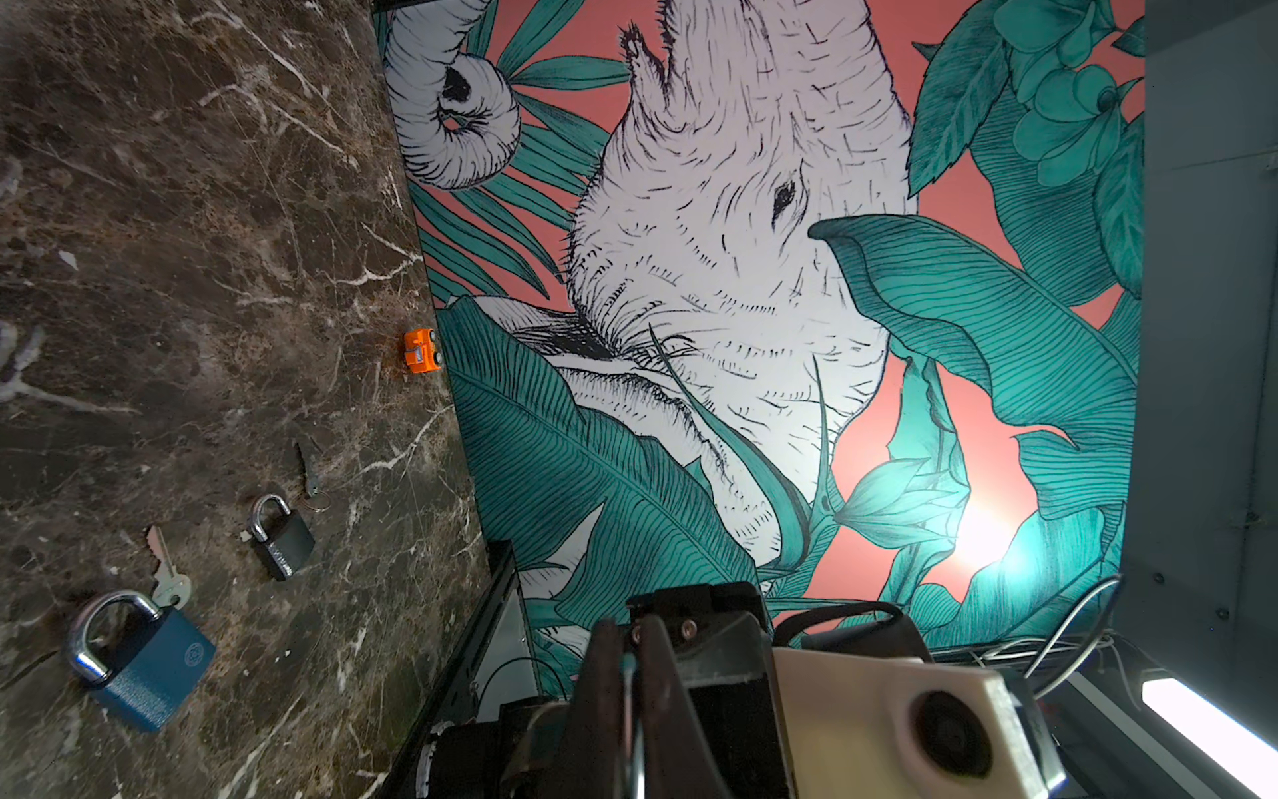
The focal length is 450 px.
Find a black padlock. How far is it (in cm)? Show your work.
Pixel: (286, 547)
Endpoints: (259, 497), (299, 569)
Apparent span = √((299 - 259)² + (569 - 497)²) = 82 px
Real span ≈ 5.0 cm
Depth = focal length × real span / apparent span = 450 × 5.0 / 82 = 27.4 cm
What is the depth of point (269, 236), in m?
0.324
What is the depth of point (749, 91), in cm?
59.0
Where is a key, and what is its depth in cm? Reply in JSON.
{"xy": [175, 586], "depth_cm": 23.0}
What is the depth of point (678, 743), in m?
0.062
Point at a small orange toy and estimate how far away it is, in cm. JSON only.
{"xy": [423, 359], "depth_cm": 47.9}
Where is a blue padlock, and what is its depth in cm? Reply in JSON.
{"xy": [148, 675], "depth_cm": 20.4}
